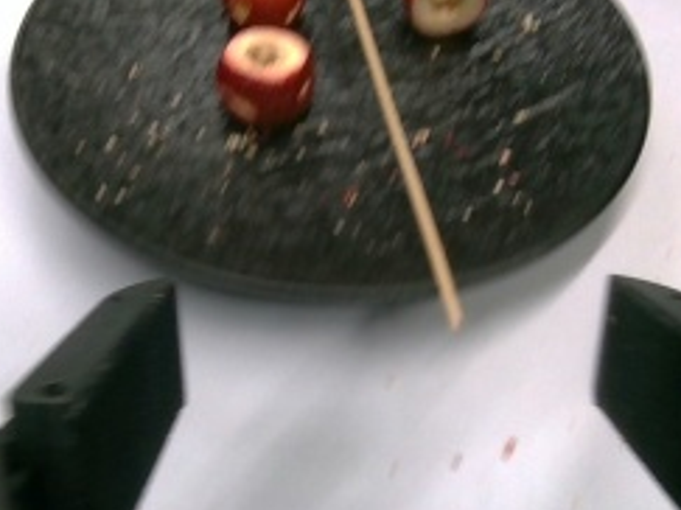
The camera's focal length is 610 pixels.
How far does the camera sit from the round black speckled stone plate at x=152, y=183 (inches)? 6.9
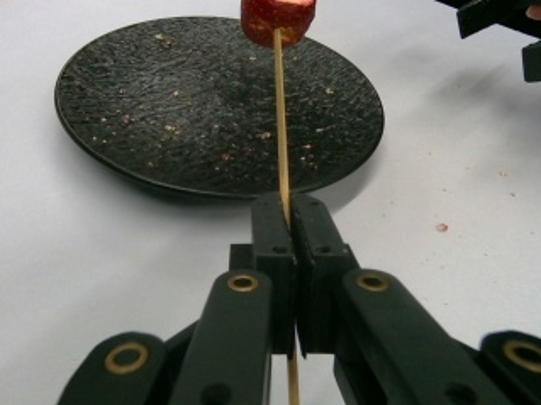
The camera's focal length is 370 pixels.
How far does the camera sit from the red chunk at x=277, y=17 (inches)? 6.3
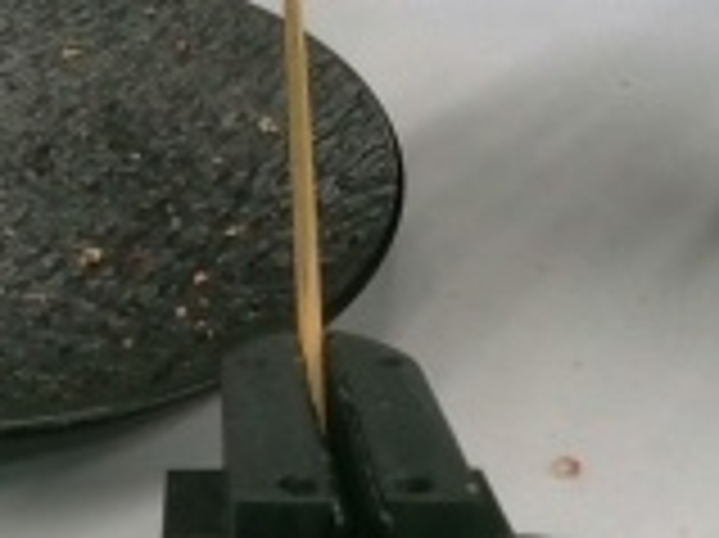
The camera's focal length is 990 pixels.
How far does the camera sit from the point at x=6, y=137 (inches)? 10.1
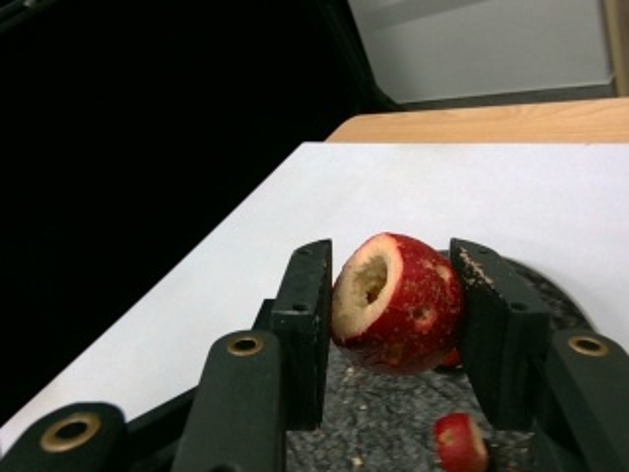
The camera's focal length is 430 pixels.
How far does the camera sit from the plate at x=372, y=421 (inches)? 9.8
